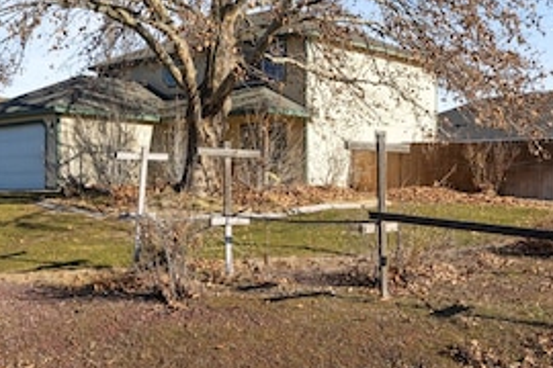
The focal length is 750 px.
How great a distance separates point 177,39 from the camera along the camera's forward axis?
52.0ft

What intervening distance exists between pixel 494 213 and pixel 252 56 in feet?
22.7

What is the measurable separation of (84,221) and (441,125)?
23.8 meters

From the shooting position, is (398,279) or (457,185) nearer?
(398,279)

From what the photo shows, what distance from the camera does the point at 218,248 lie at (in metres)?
11.9

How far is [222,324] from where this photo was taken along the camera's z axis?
7024mm

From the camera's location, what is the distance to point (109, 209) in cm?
1800

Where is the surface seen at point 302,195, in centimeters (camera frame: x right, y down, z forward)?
(68, 30, 2068)

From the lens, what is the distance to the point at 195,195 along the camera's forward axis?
18.3 meters

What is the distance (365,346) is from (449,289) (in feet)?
7.51

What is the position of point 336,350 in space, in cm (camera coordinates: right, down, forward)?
(49, 137, 626)

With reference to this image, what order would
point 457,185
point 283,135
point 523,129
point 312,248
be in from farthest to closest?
point 457,185 → point 283,135 → point 523,129 → point 312,248

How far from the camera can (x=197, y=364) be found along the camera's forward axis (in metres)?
6.15

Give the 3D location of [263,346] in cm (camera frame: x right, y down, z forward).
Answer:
(-12, 138, 641)

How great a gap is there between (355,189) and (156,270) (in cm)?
1830

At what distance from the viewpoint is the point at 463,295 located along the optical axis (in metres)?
7.98

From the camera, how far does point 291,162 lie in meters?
22.7

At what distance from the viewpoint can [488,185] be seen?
25886 millimetres

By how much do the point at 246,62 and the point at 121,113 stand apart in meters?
8.76

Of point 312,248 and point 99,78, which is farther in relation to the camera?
point 99,78

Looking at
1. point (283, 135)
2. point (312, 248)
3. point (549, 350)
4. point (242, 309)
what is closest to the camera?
point (549, 350)

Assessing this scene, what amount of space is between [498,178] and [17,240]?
17.9m
